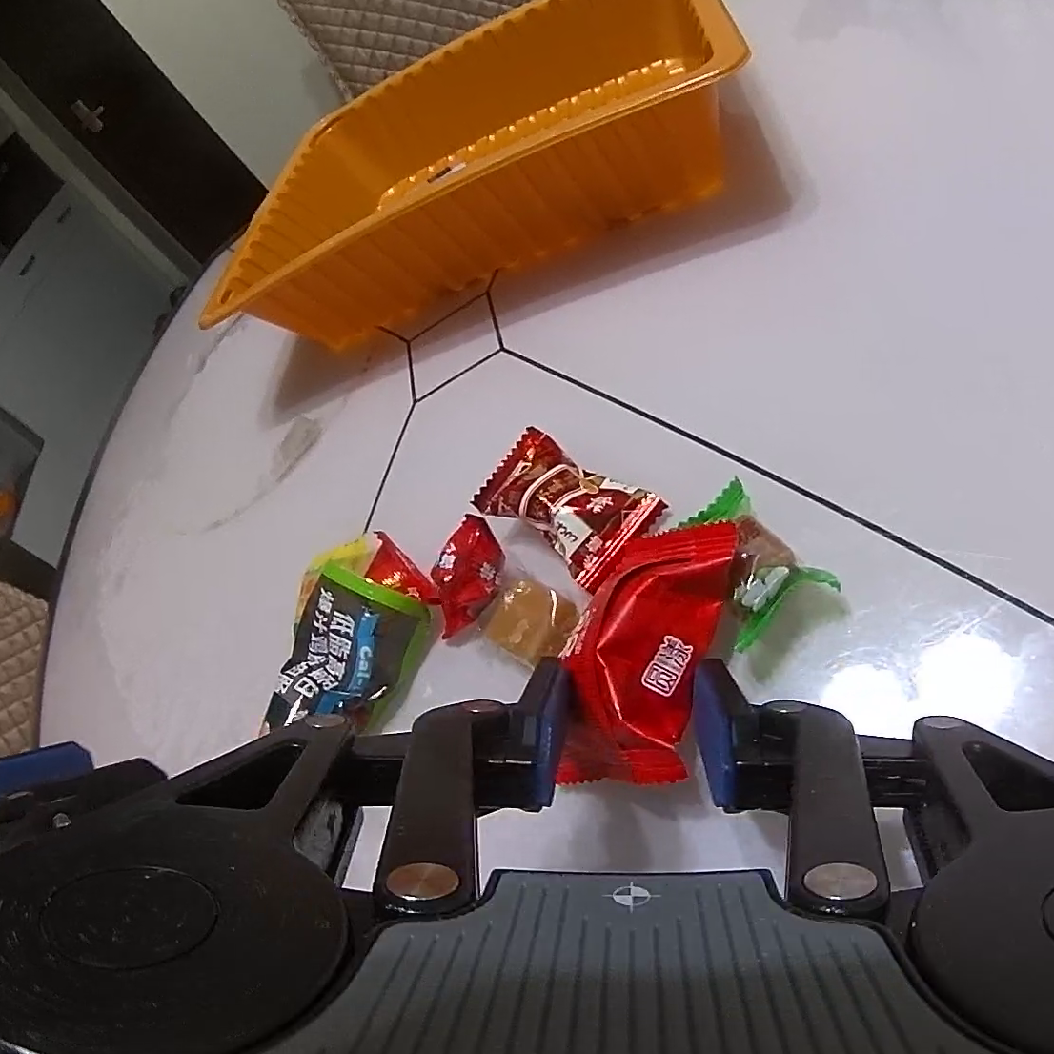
Question: Not the length, the width: how wide is the bright red snack packet at (465, 575) in centimeters?
Answer: 2 cm.

Question: Give me the direct distance from the orange ribbed tray at (602, 114) to the bright red snack packet at (465, 575).
A. 16 cm B. 10 cm C. 7 cm D. 4 cm
Answer: A

